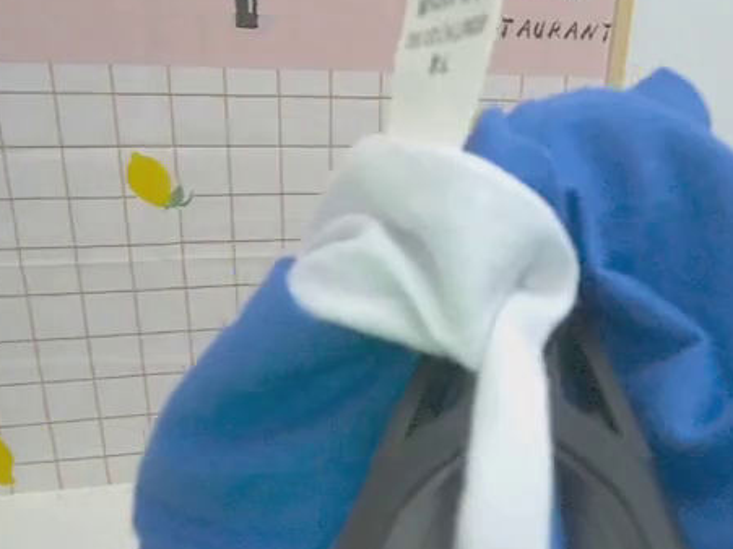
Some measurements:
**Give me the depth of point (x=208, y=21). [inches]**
The depth is 29.5 inches.

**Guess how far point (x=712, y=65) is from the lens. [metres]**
The camera is 1.031 metres from point (x=712, y=65).

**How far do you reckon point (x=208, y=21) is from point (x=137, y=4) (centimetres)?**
It's about 6.2 centimetres.

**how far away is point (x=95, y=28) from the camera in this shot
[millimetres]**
I'd estimate 739 millimetres.

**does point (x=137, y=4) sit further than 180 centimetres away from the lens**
no

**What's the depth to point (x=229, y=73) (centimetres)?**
Looks like 77.3 centimetres.

